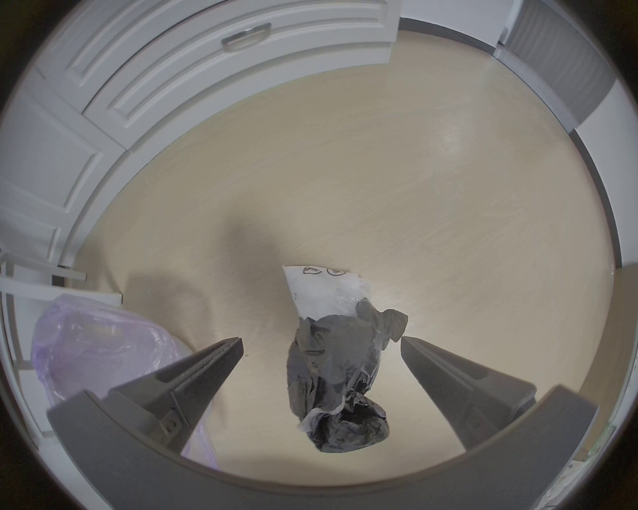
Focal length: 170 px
Q1. Does the spot at (416,118) sit beyond the 10 centimeters mark from the camera?
A1. Yep

Q2. How far is the spot at (448,265) located from the spot at (465,156)? Tell me briefly.
A2. Just about 24.4 centimeters.

Q3. From the camera's point of view, is the spot at (411,240) more than 20 centimeters away?
A3. Yep

Q4. Taking depth into account, what's the distance between the spot at (271,397) and the spot at (180,142)? Tell me briefly.
A4. Roughly 61.3 centimeters in a straight line.

Q5. Give the depth of the spot at (271,397) relative to the camera. Tell me briefly.
A5. About 21.1 centimeters from the camera.

Q6. Identify whichever of the spot at (180,142) and the spot at (448,265) lies farther from the camera. Tell me briefly.
A6. Looks like the spot at (180,142).

Q7. What's the camera's distance to the spot at (233,143)? Tell me briefly.
A7. I'd say 30.3 centimeters.

